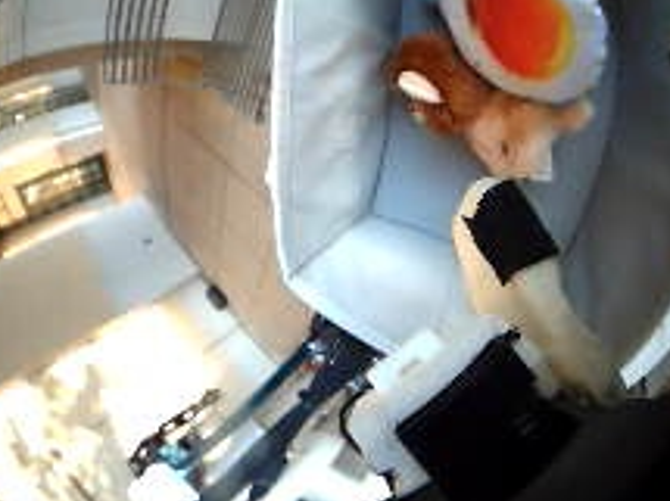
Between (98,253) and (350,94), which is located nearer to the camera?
(350,94)

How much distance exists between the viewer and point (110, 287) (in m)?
2.268

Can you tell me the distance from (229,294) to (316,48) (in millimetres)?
2998

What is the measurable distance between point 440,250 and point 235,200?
1.832 meters

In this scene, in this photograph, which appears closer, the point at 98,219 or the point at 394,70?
the point at 394,70

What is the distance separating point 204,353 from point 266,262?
5.380 ft

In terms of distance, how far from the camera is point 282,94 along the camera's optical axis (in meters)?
0.106

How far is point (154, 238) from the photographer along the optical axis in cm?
295.3

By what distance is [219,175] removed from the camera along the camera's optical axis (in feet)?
5.697

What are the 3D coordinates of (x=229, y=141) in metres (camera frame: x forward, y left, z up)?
(1.488, 0.766, 0.785)

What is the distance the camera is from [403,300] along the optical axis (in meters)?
0.186

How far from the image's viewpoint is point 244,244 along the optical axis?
1.999m

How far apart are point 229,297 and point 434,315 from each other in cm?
299.0

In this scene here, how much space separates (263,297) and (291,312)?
0.358 m

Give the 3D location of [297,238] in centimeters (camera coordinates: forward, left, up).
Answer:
(17.2, 2.7, 0.9)

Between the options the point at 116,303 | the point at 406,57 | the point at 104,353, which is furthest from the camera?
the point at 116,303

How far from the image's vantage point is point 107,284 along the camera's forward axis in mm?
2264

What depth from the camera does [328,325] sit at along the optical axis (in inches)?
27.59

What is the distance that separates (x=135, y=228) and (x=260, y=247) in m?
2.643

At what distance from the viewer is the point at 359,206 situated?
0.236 meters

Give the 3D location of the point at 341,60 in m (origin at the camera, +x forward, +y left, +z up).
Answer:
(0.121, -0.008, 0.120)

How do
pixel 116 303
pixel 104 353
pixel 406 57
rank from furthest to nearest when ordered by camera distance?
1. pixel 116 303
2. pixel 104 353
3. pixel 406 57

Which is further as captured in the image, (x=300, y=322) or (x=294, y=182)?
(x=300, y=322)
